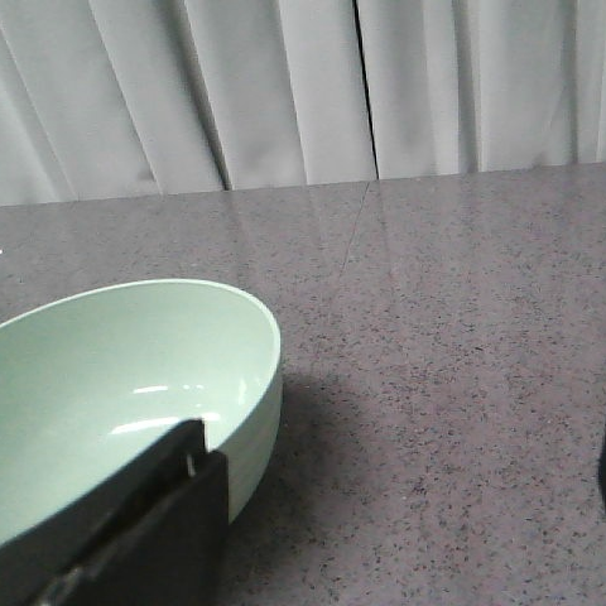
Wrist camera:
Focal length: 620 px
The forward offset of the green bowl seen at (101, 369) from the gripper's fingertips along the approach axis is 25.4 cm.
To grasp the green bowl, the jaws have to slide left.
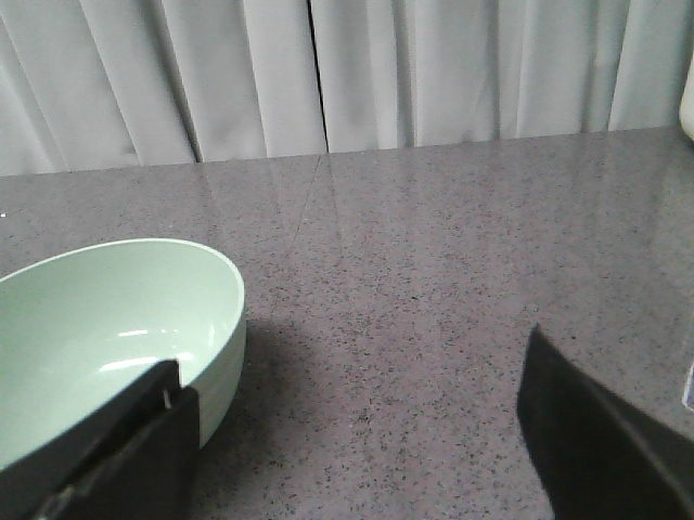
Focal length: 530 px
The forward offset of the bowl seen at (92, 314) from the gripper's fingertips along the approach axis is 25.4 cm.
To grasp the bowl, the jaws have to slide left.
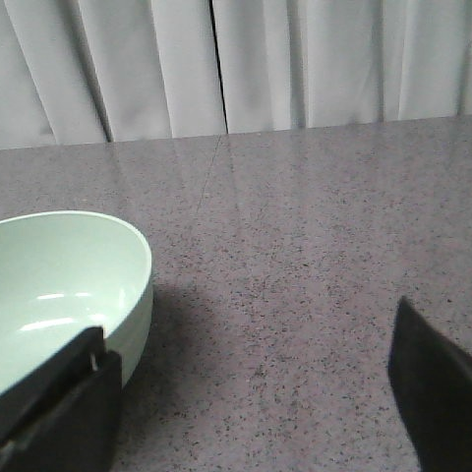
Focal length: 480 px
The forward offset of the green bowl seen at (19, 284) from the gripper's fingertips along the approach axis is 25.7 cm.
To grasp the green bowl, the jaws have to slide left.
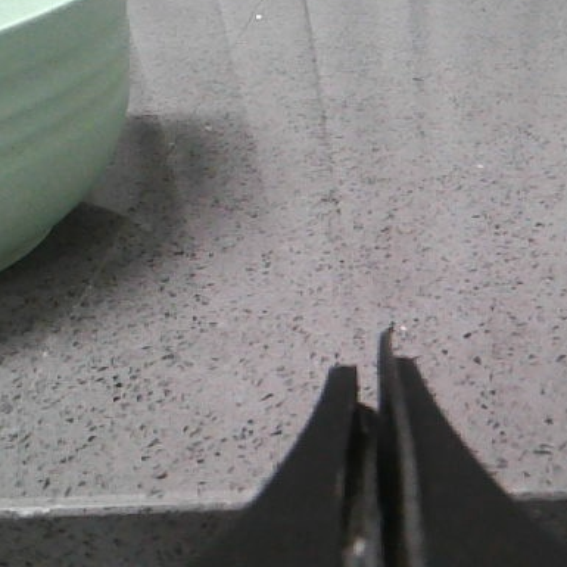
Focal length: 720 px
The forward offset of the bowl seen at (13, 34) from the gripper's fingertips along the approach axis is 11.3 cm.
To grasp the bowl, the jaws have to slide left.
